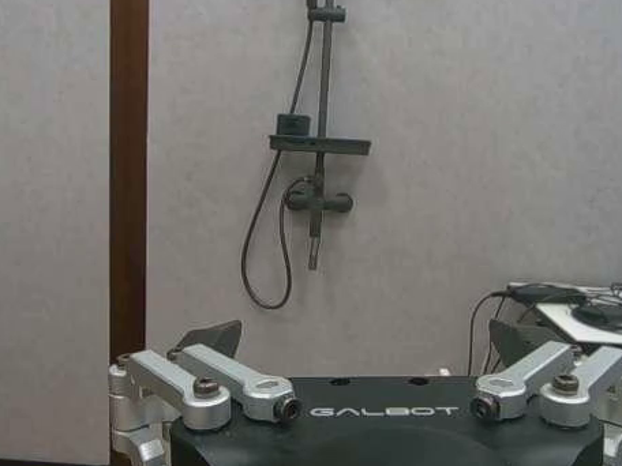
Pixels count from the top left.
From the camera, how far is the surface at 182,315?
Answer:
1.64 m
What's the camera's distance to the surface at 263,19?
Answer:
1.51 m
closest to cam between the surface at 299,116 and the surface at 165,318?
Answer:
the surface at 299,116
